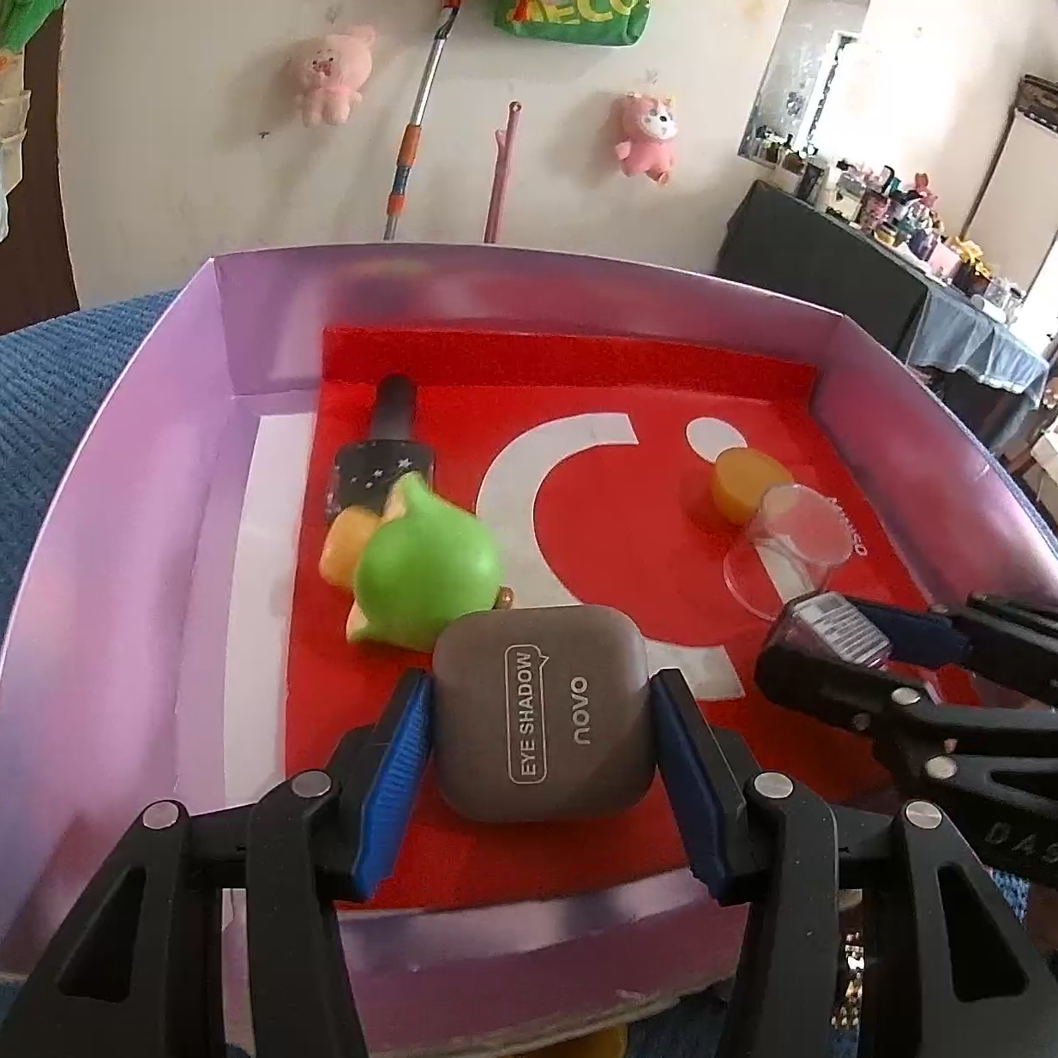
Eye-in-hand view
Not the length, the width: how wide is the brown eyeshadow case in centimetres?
Looks like 4.6 centimetres.
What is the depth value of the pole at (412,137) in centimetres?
That's 82.1 centimetres.
